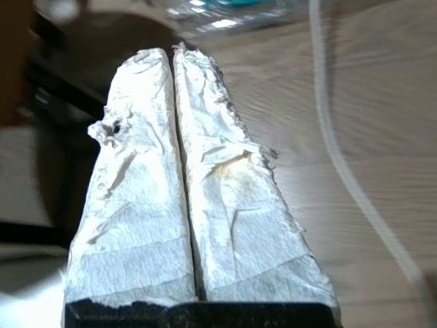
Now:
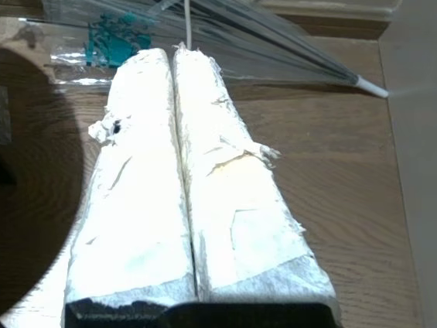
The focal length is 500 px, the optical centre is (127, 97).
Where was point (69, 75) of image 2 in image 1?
[193, 24]
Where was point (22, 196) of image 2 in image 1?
hidden
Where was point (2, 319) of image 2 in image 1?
hidden
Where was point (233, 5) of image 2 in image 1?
out of view
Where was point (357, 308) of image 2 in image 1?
out of view
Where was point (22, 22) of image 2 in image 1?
out of view
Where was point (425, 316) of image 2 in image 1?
out of view
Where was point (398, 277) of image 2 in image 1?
out of view
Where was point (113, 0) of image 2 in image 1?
out of view
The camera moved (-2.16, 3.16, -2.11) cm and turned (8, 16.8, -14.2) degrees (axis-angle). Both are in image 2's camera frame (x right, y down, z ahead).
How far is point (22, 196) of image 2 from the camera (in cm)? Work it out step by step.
Match in image 1: hidden, so can't triangulate
Depth by eye ~ 77.1 cm
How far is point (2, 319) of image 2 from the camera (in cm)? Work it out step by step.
Match in image 1: hidden, so can't triangulate
Depth by eye ~ 70.0 cm
